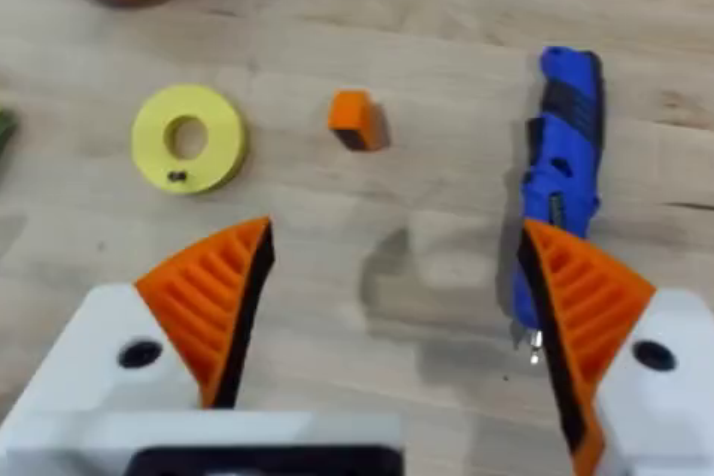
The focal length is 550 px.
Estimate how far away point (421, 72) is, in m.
0.43
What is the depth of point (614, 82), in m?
0.42
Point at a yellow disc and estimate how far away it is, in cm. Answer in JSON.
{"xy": [185, 176], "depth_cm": 42.3}
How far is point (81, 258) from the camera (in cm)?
44.2
